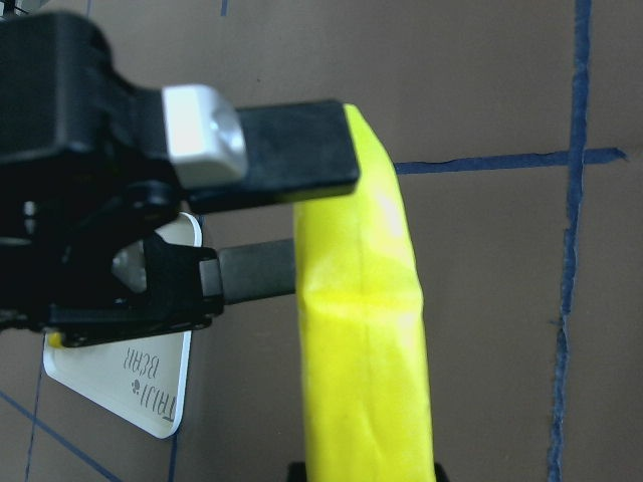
Query: What's the camera's distance to the point at (584, 179)? Tell me briefly.
Result: About 30.2 cm from the camera.
Query: Camera distance of the point at (580, 237)? Tell me briefly.
Result: 30.0 cm or so.
Query: Give the depth of the point at (626, 449) relative to the camera. Tell me briefly.
Result: Approximately 27.3 cm.
Query: does the camera sit more than 73 cm from the point at (586, 196)
Result: no
